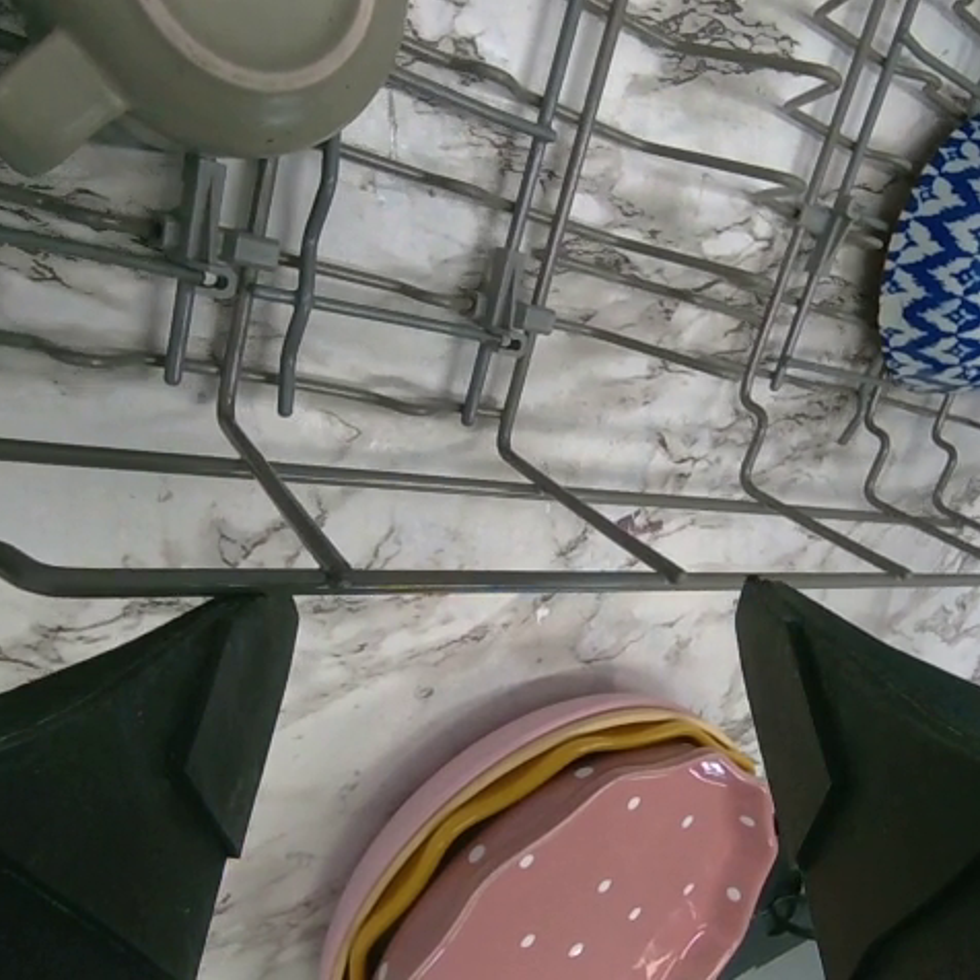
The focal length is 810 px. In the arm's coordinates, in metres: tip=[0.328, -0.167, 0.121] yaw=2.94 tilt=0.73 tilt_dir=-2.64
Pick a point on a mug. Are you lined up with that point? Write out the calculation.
Mug: pixel (217, 73)
Spot straight below the gripper: (315, 433)
Gap right in the image: about -0.029 m
Gap up in the image: about 0.088 m
Image right, in the arm's axes = (cos(yaw), sin(yaw)) = (cos(2.94), sin(2.94)) = (-0.980, 0.200)
Image up, in the arm's axes = (-sin(yaw), cos(yaw)) = (-0.200, -0.980)
Move = gap right * image right + gap up * image up = -0.029 * (-0.980, 0.200) + 0.088 * (-0.200, -0.980) = (0.011, -0.092) m
New position = tip + move = (0.328, -0.167) + (0.011, -0.092) = (0.339, -0.259) m
Distance to move = sqrt(0.011^2 + (-0.092)^2) = 0.093 m
Lined up (within 0.02 m)? 0.093 >= 0.02, so no
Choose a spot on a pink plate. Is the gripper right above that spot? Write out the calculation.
Pink plate: pixel (633, 876)
Spot straight below the gripper: (315, 433)
Gap right in the image: about 0.092 m
Gap up in the image: about -0.197 m
Image right, in the arm's axes = (cos(yaw), sin(yaw)) = (cos(2.94), sin(2.94)) = (-0.980, 0.200)
Image up, in the arm's axes = (-sin(yaw), cos(yaw)) = (-0.200, -0.980)
Move = gap right * image right + gap up * image up = 0.092 * (-0.980, 0.200) + (-0.197) * (-0.200, -0.980) = (-0.051, 0.211) m
New position = tip + move = (0.328, -0.167) + (-0.051, 0.211) = (0.277, 0.044) m
Distance to move = sqrt((-0.051)^2 + 0.211^2) = 0.217 m
Lined up (within 0.02 m)? 0.217 >= 0.02, so no
